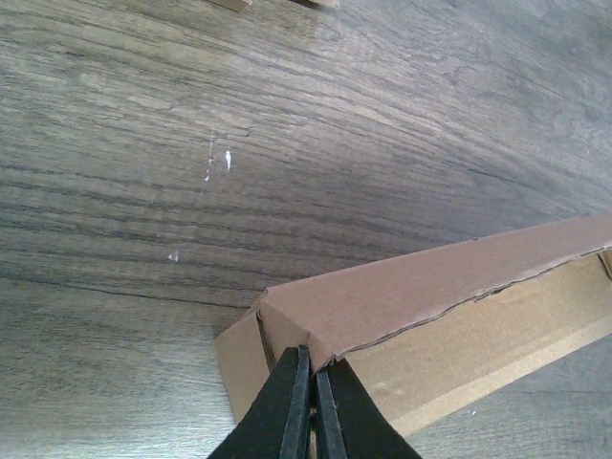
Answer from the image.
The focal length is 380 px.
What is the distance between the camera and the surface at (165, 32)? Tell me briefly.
22 cm or so.
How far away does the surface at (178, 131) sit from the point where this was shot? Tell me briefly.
Close to 21 cm.
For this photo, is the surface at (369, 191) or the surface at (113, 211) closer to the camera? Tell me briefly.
That's the surface at (113, 211).
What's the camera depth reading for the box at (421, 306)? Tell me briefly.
About 10 cm from the camera.
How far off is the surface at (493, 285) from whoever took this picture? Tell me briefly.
Its depth is about 12 cm.
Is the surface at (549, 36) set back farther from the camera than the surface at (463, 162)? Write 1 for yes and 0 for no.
1
